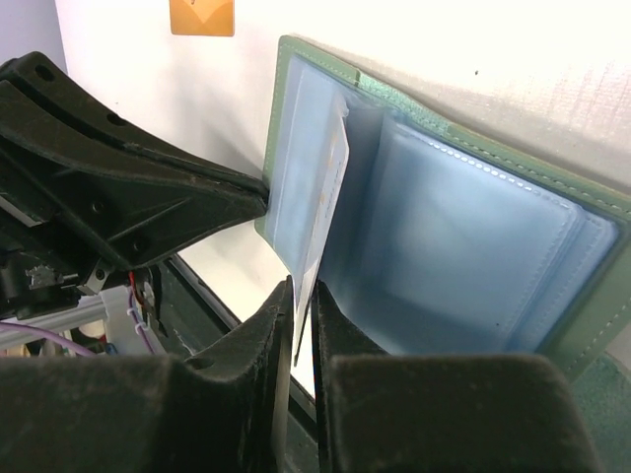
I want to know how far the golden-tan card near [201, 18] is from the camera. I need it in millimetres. 224 mm
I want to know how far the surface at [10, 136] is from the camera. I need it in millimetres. 149 mm
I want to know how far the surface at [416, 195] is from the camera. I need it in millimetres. 124 mm
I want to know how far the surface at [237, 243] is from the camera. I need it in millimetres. 253 mm
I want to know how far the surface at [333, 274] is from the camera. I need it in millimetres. 163 mm
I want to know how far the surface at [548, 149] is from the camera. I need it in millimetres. 101 mm
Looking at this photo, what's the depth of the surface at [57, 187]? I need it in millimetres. 171 mm
